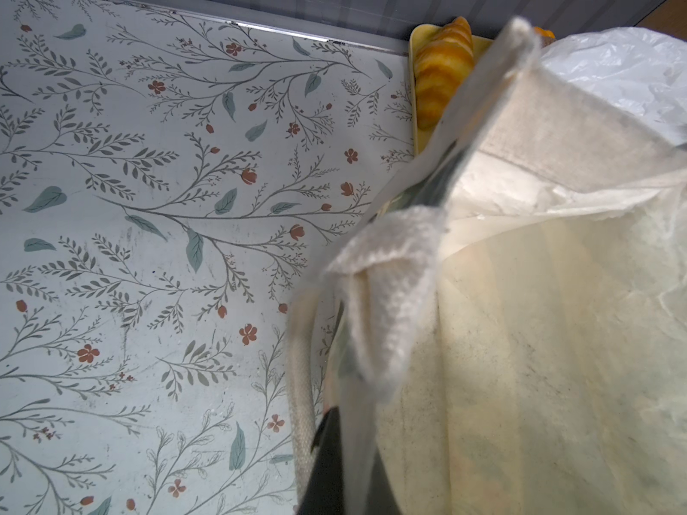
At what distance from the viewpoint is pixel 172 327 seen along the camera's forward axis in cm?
26.1

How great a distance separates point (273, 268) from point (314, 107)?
0.605ft

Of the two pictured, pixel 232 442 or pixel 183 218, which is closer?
pixel 232 442

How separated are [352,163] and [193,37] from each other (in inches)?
8.61

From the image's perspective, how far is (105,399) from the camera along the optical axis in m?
0.240

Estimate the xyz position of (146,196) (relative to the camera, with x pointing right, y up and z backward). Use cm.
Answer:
(-18.8, 5.4, -27.8)

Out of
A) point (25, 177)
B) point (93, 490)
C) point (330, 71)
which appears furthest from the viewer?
point (330, 71)

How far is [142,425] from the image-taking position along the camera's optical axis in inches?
9.52

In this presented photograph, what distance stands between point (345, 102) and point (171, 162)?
0.202 metres

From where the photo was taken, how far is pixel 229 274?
28.0 cm

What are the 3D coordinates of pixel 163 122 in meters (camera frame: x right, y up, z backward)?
(-0.183, 0.129, -0.296)

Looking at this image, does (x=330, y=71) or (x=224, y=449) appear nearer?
(x=224, y=449)

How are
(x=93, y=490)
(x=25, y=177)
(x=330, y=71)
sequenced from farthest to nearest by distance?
(x=330, y=71) > (x=25, y=177) > (x=93, y=490)

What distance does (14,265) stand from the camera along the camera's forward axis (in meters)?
0.245

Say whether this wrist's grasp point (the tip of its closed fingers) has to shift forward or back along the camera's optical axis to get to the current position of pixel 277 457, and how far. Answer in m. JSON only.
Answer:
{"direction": "forward", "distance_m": 0.164}

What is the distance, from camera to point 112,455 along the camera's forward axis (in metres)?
0.234

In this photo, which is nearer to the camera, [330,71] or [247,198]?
[247,198]

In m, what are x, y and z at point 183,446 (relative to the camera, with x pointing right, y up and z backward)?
(-0.135, -0.149, -0.245)

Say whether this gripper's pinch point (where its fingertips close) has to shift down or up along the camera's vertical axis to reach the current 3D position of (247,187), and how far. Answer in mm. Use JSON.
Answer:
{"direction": "up", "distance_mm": 119}

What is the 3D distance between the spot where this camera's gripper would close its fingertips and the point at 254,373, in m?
0.198

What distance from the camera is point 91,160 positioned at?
0.274 m

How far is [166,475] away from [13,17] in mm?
426

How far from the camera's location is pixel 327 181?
12.68 inches

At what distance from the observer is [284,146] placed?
319 millimetres

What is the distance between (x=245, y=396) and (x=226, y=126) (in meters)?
0.255

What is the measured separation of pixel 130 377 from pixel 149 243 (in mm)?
110

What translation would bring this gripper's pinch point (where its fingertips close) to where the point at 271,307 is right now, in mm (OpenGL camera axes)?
(-70, 5, -188)
